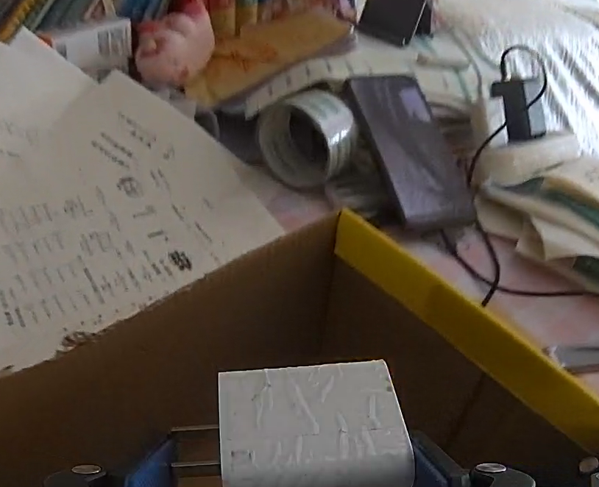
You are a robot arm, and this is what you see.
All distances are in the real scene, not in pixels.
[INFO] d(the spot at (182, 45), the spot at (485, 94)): 30.6 cm
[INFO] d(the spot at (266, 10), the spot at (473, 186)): 31.7 cm
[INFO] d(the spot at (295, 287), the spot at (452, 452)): 11.3 cm
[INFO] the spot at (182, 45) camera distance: 52.3 cm
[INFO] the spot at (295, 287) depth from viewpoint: 25.8 cm
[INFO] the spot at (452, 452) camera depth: 24.9 cm
